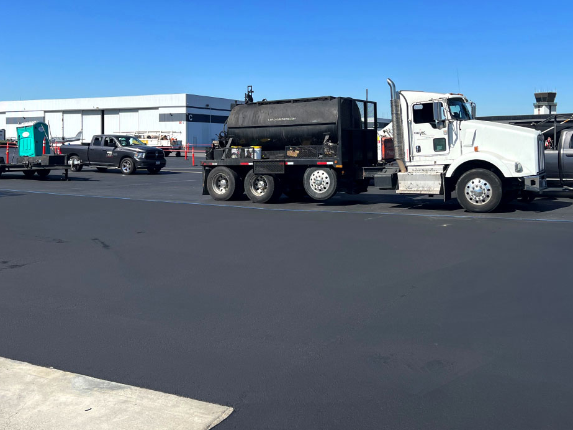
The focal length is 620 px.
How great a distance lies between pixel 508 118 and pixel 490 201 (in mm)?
19869

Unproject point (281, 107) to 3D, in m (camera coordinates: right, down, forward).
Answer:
(-0.14, -3.07, 17.69)

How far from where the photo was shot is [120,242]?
1121cm

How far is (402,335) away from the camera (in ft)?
19.1

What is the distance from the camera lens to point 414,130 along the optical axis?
51.7ft

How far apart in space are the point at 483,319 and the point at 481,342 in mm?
738

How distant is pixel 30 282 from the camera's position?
322 inches

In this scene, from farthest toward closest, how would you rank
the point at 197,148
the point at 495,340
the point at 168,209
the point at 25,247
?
the point at 197,148 > the point at 168,209 > the point at 25,247 > the point at 495,340

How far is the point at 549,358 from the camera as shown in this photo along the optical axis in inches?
202

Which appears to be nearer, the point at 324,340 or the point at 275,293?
the point at 324,340

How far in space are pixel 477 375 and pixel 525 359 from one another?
1.86 feet

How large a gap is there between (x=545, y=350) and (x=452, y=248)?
4.87 m

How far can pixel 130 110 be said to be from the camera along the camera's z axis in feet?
259

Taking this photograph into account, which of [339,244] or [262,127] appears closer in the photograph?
[339,244]

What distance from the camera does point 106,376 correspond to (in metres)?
4.91

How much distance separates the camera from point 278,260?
9508 millimetres

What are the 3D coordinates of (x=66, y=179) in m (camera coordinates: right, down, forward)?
(-9.59, -1.55, 27.02)

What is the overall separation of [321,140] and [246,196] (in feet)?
12.1

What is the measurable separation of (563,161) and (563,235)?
267 inches

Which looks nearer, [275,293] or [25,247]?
[275,293]

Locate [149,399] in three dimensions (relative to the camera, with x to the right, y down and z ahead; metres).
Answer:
(-0.97, 1.32, 4.43)

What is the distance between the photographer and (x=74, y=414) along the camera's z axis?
4.19 m

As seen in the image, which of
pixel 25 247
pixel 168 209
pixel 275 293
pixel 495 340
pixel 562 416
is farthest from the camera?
pixel 168 209
